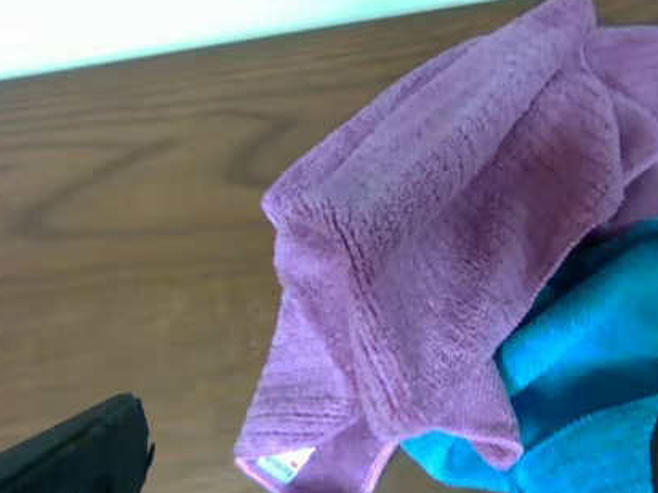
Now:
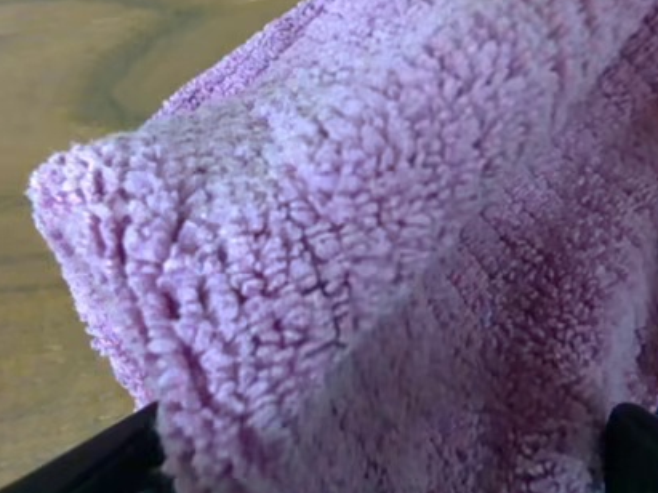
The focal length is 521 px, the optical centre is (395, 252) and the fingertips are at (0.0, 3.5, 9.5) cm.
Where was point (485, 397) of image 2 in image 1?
[447, 294]
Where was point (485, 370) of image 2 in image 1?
[448, 284]
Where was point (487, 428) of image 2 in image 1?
[447, 306]
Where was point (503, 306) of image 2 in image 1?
[455, 258]
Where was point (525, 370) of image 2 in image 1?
[464, 283]
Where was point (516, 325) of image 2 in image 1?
[460, 266]
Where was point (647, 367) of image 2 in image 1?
[525, 287]
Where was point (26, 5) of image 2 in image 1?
[195, 118]
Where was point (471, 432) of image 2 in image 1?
[440, 307]
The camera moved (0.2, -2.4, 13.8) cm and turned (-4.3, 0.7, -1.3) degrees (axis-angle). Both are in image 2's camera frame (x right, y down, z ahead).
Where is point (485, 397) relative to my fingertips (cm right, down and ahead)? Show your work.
Match in image 1: (447, 294)
Lens distortion: small
Corrected for the turn = (447, 294) rotated by (4.3, -0.7, 1.3) degrees = (440, 256)
Shift in y = 256 - 397 = -141 px
Pixels from centre = 256 - 252 = 4 px
Depth = (focal length * move down - pixels from centre * move ahead) / shift = (521 * (-2.4) - 4 * 13.8) / (-141) = (-1250.4 - 55.2) / (-141) = -1305.6 / (-141) = 9.3 cm
Right of the camera = (x - centre x) * depth / focal length = (485 - 395) * 9.3 / 521 = 1.6 cm
Down from the camera = (y - centre y) * depth / focal length = (397 - 252) * 9.3 / 521 = 2.6 cm
From the fingertips = (right, down, depth) - fingertips = (1.6, 2.6, 9.3) - (0.0, 3.5, 9.5) = (1.6, -0.9, -0.2) cm
Would closing now pinch that exact spot? yes
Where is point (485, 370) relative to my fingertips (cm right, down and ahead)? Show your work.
Match in image 1: (448, 284)
Lens distortion: small
Corrected for the turn = (448, 284) rotated by (4.3, -0.7, 1.3) degrees = (441, 246)
Shift in y = 246 - 370 = -124 px
Pixels from centre = 246 - 252 = -6 px
Depth = (focal length * move down - pixels from centre * move ahead) / shift = (521 * (-2.4) - (-6) * 13.8) / (-124) = (-1250.4 - (-82.8)) / (-124) = -1167.6 / (-124) = 9.4 cm
Right of the camera = (x - centre x) * depth / focal length = (485 - 395) * 9.4 / 521 = 1.6 cm
Down from the camera = (y - centre y) * depth / focal length = (370 - 252) * 9.4 / 521 = 2.1 cm
From the fingertips = (right, down, depth) - fingertips = (1.6, 2.1, 9.4) - (0.0, 3.5, 9.5) = (1.6, -1.4, -0.1) cm
Would closing now pinch that exact spot? maybe
